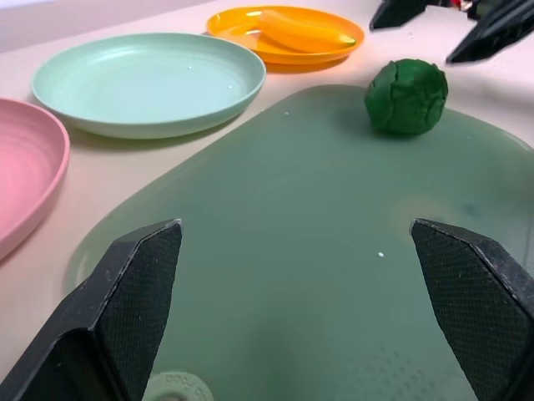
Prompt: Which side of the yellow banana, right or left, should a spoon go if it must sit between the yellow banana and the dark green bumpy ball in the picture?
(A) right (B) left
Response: A

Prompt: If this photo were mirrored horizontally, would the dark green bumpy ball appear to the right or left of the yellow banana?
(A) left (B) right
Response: A

